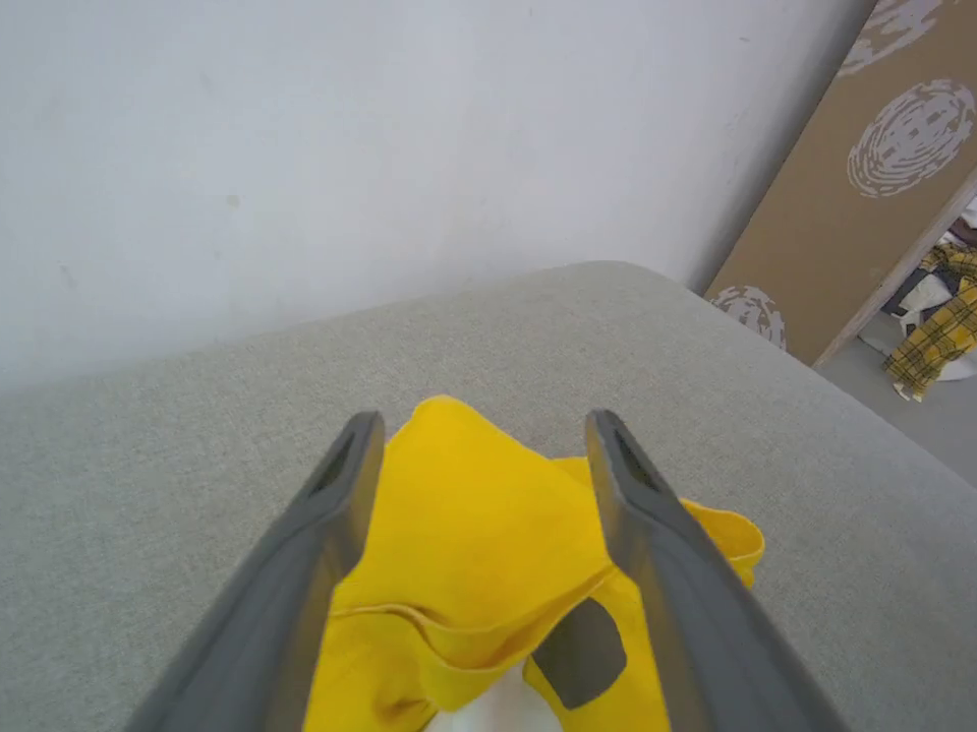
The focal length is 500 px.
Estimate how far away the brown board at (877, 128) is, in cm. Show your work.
Physical size ≈ 23.6 cm
Endpoints: (827, 91), (960, 189)
Size in the image = √((960 − 827)² + (189 − 91)²) = 165 px
Distance from the camera = focal length × physical size ÷ size in the image = 500 × 23.6 ÷ 165 = 71.5 cm
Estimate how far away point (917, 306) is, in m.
1.170
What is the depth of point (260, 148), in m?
0.377
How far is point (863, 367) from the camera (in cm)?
124.7
